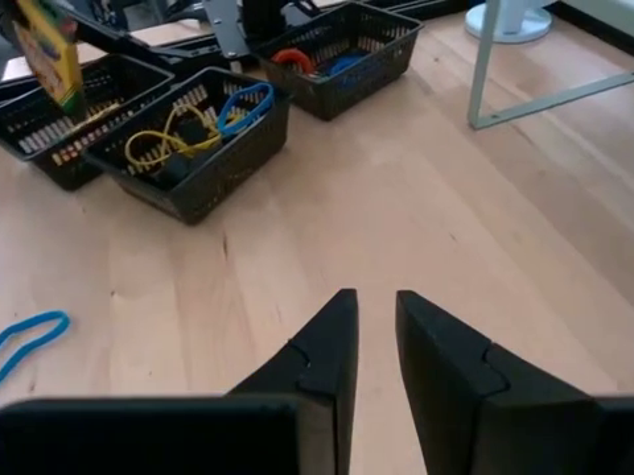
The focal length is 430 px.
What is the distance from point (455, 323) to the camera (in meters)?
0.082

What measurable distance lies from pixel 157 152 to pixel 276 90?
0.125 m

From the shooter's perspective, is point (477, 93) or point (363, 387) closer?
point (363, 387)

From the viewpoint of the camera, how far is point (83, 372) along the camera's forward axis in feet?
0.937

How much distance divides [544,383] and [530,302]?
244 millimetres

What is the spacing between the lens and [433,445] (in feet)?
0.254

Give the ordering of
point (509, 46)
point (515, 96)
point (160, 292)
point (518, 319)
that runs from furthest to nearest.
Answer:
point (509, 46) → point (515, 96) → point (160, 292) → point (518, 319)

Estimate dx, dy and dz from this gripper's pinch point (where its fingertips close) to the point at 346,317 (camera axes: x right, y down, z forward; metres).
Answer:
(-0.011, -0.002, -0.022)

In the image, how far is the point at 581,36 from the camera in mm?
497

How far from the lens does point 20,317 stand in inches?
12.67

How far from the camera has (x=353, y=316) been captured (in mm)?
88

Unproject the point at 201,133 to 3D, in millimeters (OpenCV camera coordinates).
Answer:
(-103, -93, 390)

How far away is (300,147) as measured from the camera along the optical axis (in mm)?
417

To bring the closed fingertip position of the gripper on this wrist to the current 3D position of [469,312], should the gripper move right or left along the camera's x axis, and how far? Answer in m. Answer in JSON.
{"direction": "right", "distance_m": 0.084}

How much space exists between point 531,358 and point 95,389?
271mm

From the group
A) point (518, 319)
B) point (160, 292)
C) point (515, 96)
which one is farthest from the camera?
point (515, 96)

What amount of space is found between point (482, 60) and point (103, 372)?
1.219 feet

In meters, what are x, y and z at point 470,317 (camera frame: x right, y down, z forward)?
(0.101, 0.052, 0.276)

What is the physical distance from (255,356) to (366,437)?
8.5 centimetres

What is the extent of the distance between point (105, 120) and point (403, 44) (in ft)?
0.979

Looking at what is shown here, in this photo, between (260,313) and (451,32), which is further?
(451,32)

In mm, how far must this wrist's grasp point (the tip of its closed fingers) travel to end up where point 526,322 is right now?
202

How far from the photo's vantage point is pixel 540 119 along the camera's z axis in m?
0.403

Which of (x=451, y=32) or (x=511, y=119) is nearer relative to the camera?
(x=511, y=119)

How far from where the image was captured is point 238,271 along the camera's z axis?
0.325 meters

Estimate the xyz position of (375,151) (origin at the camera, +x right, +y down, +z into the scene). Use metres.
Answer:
(0.056, -0.081, 0.401)

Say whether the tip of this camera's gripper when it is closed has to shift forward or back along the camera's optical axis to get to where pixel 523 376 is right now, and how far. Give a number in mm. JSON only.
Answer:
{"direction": "back", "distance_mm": 47}
